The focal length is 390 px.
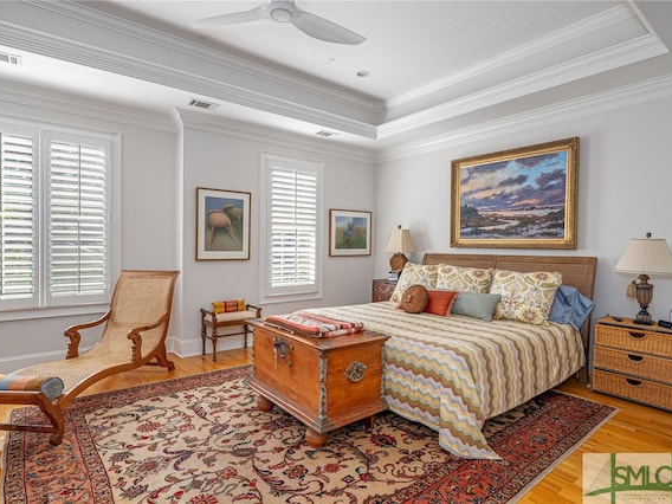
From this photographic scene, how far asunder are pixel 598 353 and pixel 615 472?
142 cm

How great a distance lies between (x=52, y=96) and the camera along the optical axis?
3.85m

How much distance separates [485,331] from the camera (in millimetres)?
3108

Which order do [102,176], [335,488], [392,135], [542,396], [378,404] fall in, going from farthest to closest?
[392,135]
[102,176]
[542,396]
[378,404]
[335,488]

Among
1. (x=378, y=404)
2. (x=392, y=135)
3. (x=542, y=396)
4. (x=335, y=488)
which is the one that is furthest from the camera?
(x=392, y=135)

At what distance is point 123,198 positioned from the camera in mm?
4341

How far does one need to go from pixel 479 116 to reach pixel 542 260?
1762mm

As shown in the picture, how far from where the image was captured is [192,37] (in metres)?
3.61

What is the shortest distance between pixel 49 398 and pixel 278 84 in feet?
12.0

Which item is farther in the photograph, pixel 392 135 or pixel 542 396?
pixel 392 135

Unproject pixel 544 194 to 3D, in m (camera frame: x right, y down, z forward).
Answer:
(2.26, -0.62, 4.28)

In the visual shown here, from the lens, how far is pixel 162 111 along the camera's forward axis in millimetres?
4396

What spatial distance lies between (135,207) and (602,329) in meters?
4.92

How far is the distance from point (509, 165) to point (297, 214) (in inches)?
108

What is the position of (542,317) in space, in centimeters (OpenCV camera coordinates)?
(183, 58, 351)

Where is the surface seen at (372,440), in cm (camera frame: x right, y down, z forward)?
(24, 127, 262)

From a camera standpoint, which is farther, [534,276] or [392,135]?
[392,135]

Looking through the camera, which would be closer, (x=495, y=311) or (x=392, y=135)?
(x=495, y=311)

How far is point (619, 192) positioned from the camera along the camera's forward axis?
151 inches

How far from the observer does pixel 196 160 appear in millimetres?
4573

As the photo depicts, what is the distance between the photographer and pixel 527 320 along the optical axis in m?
3.55

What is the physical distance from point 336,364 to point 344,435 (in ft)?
1.77

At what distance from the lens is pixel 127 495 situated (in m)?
2.02
